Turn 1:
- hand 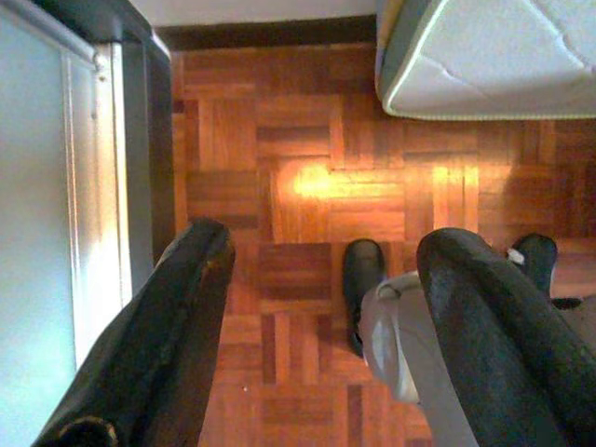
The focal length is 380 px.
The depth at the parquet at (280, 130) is six hundred fifty-seven millimetres.
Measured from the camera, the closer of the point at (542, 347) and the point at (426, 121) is the point at (542, 347).
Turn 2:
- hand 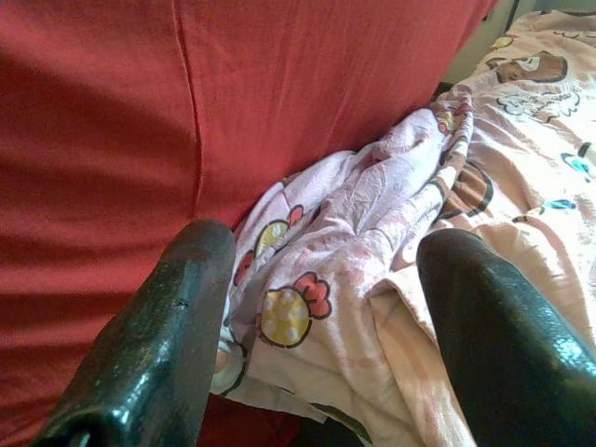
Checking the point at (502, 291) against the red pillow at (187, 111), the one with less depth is the point at (502, 291).
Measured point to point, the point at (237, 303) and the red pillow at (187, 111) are two hundred sixty-four millimetres apart.
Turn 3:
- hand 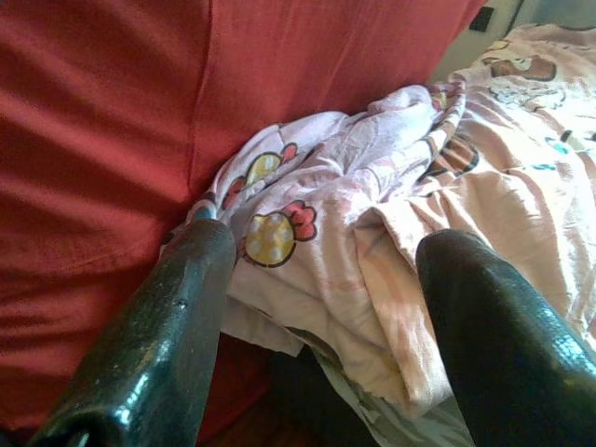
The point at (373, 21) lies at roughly four hundred eighty-six millimetres from the camera.
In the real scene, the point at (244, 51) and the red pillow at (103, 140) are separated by one hundred fifty-one millimetres, point to point.
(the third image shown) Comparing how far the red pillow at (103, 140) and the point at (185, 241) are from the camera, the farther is the red pillow at (103, 140).
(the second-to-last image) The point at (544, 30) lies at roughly one thousand forty-eight millimetres from the camera.
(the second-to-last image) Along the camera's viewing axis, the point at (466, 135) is six hundred forty-two millimetres out.
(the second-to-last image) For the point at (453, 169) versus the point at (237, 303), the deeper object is the point at (453, 169).
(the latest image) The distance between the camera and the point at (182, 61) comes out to two hundred ninety-seven millimetres.
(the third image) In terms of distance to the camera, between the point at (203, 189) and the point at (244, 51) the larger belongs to the point at (203, 189).
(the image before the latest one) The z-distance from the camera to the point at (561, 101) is seven hundred fifty-seven millimetres.
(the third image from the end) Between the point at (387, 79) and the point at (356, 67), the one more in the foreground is the point at (387, 79).
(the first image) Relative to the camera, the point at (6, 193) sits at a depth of four hundred fifteen millimetres.
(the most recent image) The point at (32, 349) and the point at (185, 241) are four hundred three millimetres apart.
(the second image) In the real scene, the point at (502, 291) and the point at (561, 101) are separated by eight hundred eighty-eight millimetres, point to point.
